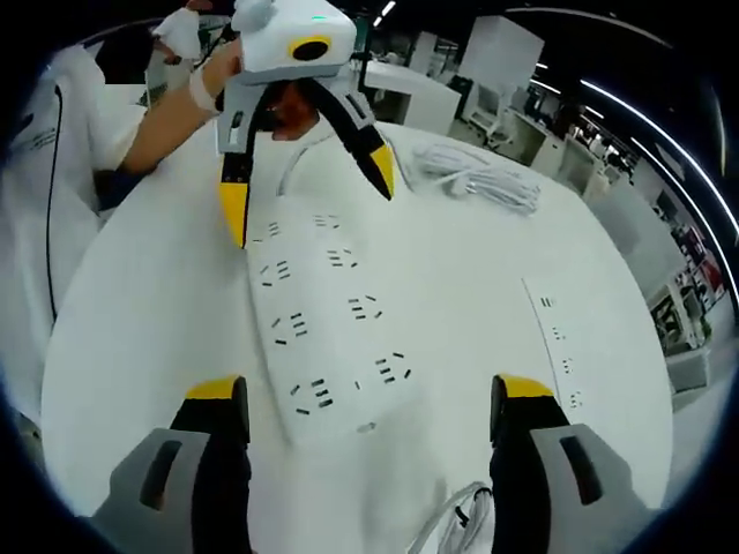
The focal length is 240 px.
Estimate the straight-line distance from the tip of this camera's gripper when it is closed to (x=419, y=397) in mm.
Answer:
52

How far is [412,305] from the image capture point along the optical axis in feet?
0.679

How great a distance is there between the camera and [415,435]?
0.141 metres

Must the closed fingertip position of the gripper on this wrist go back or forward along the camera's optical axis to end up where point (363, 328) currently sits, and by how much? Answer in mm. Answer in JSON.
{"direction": "forward", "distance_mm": 27}

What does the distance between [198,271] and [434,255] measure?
0.236 meters

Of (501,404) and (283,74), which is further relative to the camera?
(283,74)

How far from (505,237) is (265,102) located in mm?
325

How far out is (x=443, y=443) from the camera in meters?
0.139

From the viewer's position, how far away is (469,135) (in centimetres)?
237.2

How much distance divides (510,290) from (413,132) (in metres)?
0.437

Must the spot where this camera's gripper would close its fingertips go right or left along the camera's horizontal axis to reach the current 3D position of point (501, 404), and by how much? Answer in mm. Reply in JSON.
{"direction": "right", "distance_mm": 44}

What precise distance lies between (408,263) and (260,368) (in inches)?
6.38

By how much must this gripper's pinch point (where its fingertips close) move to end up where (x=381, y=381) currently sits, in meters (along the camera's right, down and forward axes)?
(-0.004, 0.007, 0.007)

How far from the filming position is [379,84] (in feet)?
4.625

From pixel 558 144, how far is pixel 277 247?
278.3 cm

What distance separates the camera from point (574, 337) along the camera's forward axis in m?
0.216

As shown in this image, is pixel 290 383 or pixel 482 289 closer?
pixel 290 383

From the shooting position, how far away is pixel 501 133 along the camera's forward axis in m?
2.123

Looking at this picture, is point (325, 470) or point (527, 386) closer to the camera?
point (527, 386)

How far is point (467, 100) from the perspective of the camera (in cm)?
233.3

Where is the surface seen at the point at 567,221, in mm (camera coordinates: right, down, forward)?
(463, -126, 417)

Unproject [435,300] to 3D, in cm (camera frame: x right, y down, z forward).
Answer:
(6.1, 2.3, 21.4)

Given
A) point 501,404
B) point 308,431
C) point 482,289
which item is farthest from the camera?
point 482,289

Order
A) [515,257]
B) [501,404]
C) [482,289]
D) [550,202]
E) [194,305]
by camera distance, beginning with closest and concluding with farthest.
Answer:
[501,404], [194,305], [482,289], [515,257], [550,202]

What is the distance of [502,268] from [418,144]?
0.322m

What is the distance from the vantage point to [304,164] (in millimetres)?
319

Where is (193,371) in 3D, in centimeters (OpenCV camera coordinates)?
(-12.9, 7.1, 13.6)
